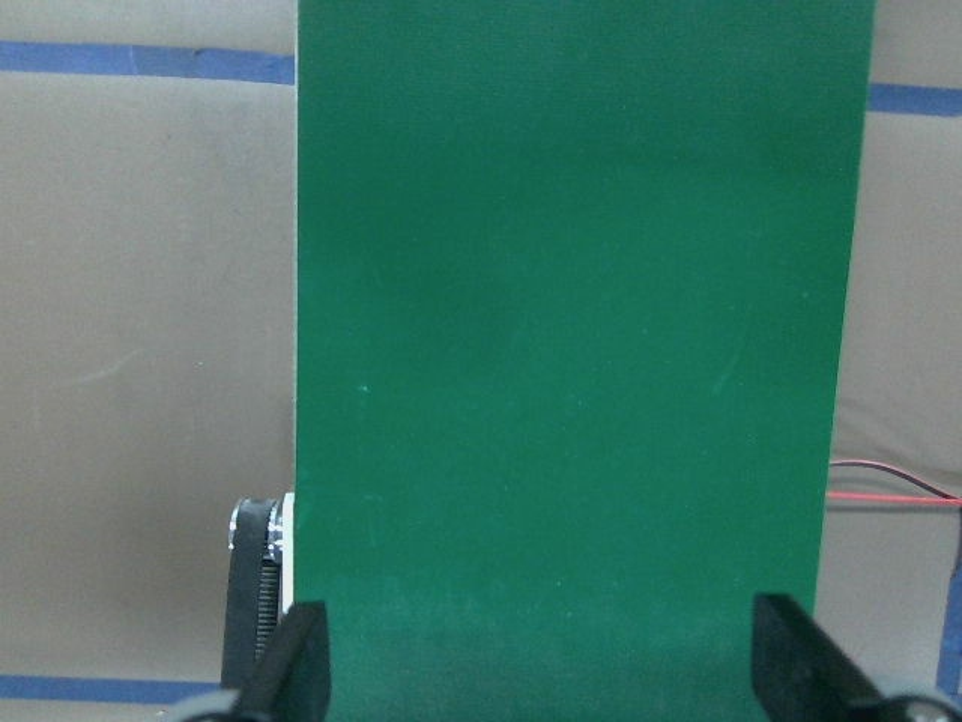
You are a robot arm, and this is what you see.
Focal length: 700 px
**Question:** Is the green conveyor belt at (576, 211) found on the right side of the jaws from the camera's view? Return JSON.
**Answer:** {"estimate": true}

**Question:** find the forward offset of the green conveyor belt from the fingertips along the approach axis
(Unit: cm) Return JSON.
**Answer:** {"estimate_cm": 4}

**Question:** Identify whether the end effector should move up or down in the wrist image to point at the green conveyor belt. Return JSON.
**Answer:** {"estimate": "up"}

